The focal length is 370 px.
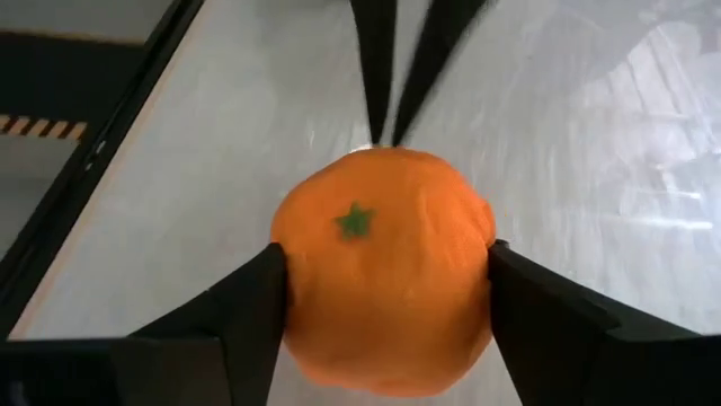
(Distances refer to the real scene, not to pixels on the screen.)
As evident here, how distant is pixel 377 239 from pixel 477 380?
0.08m

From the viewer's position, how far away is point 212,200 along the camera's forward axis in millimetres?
162

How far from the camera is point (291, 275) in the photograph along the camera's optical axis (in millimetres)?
92

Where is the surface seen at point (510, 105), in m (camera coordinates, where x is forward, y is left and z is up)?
(0.202, -0.084, 0.052)

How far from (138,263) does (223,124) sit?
7.6 centimetres

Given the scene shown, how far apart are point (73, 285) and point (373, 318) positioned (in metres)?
0.13

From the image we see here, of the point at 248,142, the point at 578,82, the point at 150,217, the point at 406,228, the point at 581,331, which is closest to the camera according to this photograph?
the point at 581,331

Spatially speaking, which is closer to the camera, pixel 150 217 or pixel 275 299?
pixel 275 299

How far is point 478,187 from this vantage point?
174mm

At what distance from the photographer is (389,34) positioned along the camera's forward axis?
4.21 inches

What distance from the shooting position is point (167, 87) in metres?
0.19

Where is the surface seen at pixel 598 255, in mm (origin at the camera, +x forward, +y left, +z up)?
(160, -106, -24)

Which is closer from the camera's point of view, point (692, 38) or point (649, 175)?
point (649, 175)

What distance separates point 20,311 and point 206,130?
0.336 ft

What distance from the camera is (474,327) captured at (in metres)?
0.09

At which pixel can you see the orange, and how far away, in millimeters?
(383, 276), 86 millimeters

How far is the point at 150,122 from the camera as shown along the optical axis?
0.18m

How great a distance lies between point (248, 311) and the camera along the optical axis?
0.229 feet
